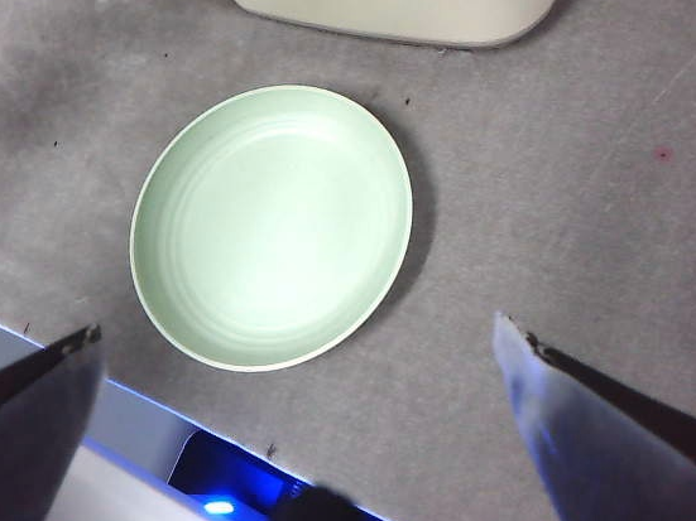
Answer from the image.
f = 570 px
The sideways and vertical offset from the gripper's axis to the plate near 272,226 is 2.3 cm left and 6.5 cm down.
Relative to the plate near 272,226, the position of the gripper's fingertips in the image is lower.
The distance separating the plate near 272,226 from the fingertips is 25.7 cm.
